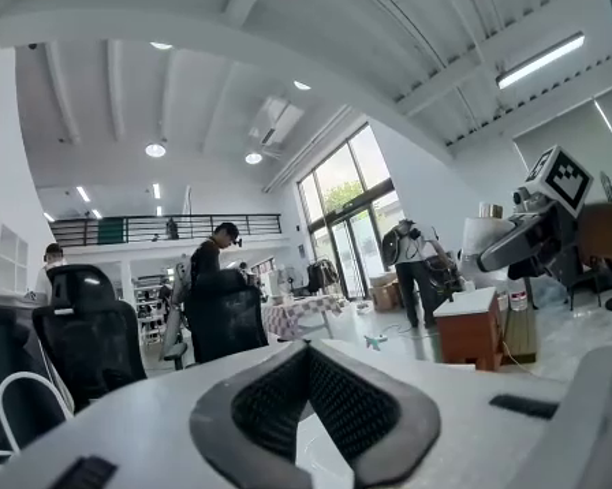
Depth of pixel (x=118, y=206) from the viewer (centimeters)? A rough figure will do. 527cm
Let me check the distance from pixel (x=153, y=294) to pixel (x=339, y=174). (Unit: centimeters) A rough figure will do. 660cm
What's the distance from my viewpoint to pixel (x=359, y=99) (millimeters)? 1595mm
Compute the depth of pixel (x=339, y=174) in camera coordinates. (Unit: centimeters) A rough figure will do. 590cm
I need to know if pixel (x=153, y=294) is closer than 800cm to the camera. yes
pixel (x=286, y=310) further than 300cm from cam no
